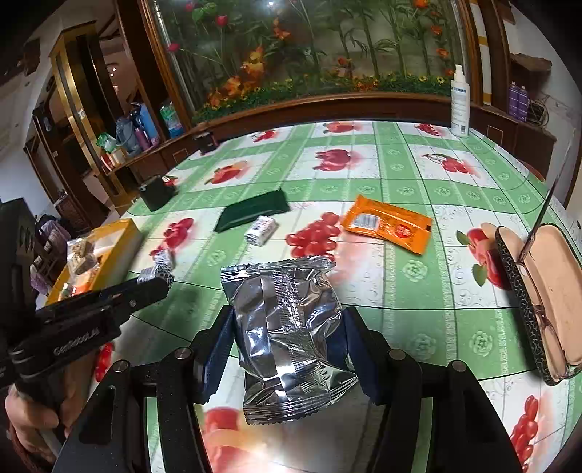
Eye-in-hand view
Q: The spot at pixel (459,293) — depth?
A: about 5.6 inches
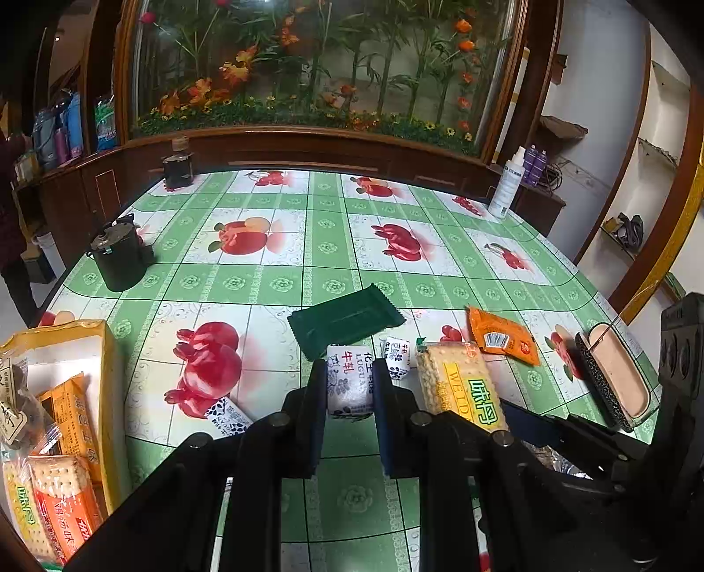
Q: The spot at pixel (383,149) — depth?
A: about 42.4 inches
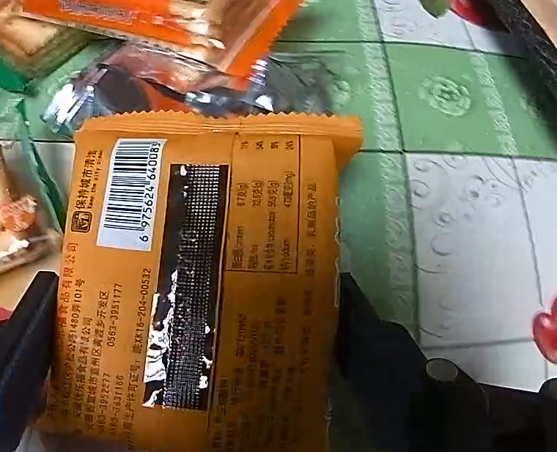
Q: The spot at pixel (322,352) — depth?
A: about 3.9 inches
